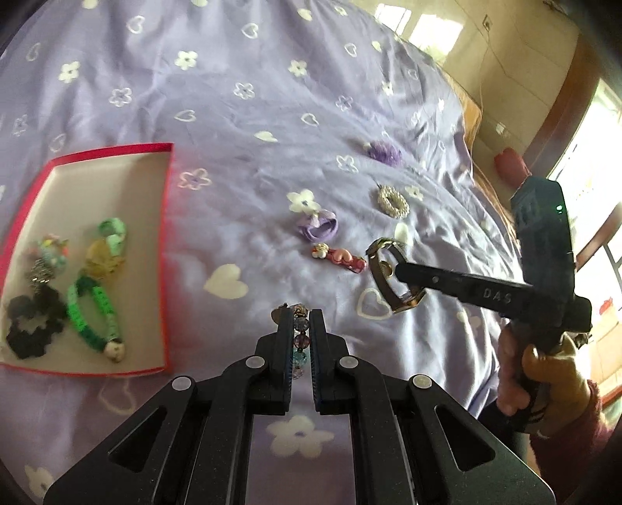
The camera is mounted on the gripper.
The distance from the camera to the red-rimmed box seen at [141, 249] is 19.8 cm.
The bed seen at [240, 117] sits 36.4 cm from the camera.
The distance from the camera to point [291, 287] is 22.1 cm.
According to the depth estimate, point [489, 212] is 62.0 cm from the camera.
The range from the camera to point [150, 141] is 28.4 cm.
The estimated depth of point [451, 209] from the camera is 42.6 cm.
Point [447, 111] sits 59.6 cm from the camera.
